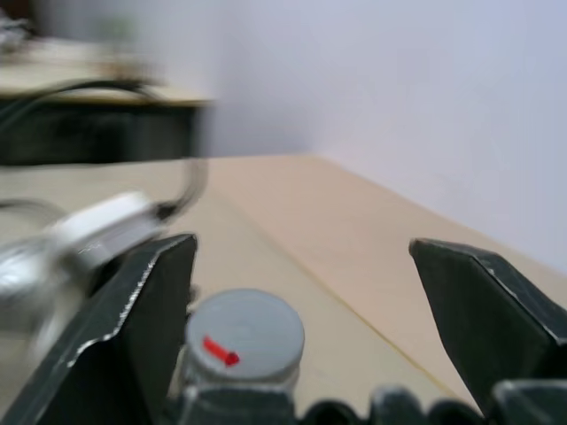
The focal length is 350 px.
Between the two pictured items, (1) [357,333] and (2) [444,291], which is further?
(1) [357,333]

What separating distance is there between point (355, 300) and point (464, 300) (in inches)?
12.85

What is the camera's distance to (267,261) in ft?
1.43

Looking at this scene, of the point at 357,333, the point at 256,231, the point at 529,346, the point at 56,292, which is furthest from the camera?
the point at 256,231

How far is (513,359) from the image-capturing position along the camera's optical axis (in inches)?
2.50

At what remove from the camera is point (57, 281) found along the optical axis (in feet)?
0.58

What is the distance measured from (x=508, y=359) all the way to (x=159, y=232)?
0.554 ft

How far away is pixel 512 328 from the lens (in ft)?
0.21

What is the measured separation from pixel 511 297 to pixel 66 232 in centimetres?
16.9

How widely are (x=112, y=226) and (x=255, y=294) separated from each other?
0.08 meters

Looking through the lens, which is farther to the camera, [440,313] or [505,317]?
[440,313]

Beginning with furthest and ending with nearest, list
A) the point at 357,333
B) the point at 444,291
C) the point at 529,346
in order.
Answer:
1. the point at 357,333
2. the point at 444,291
3. the point at 529,346

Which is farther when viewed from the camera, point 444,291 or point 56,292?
point 56,292

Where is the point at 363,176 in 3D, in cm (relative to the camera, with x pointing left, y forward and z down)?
(-18.9, 78.2, -7.6)

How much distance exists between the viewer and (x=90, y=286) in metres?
0.17

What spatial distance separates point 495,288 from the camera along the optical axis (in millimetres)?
67

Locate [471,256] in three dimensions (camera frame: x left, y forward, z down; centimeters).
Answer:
(-4.2, 7.5, 1.0)

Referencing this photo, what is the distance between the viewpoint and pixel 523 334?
2.40 inches

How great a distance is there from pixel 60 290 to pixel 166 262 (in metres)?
0.14

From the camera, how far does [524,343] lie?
6.1cm

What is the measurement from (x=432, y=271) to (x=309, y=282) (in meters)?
0.33

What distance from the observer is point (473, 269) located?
7.3 cm

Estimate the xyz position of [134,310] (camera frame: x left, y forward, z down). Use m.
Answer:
(0.025, 0.061, 0.018)
